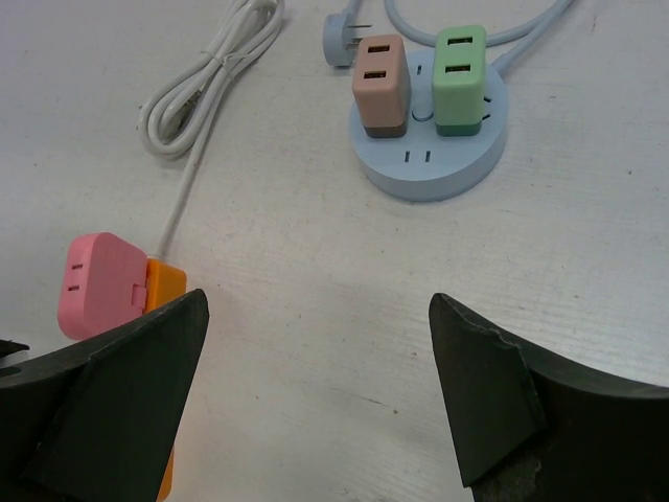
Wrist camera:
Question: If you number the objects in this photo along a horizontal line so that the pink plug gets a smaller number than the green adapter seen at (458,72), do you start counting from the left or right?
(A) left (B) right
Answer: (A) left

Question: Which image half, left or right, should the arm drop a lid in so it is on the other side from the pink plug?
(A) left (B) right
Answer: (B) right

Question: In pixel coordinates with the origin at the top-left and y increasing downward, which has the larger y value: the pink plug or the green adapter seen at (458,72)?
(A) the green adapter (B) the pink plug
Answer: (B) the pink plug

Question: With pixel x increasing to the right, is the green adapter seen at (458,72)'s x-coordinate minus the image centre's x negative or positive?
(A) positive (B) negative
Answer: (A) positive

